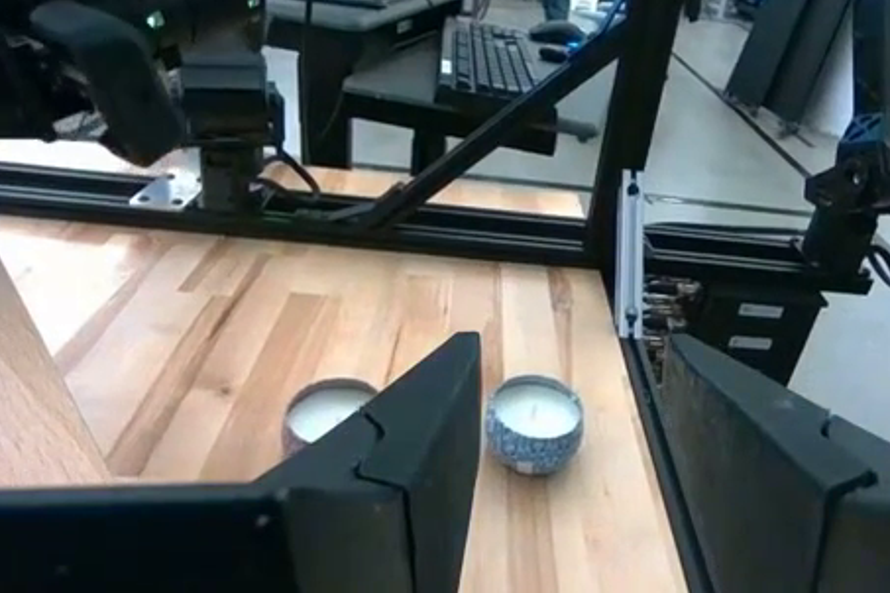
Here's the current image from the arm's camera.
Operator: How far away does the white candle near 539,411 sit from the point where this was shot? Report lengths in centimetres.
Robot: 39.7 cm
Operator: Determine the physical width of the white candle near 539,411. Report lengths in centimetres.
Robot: 5.2 cm
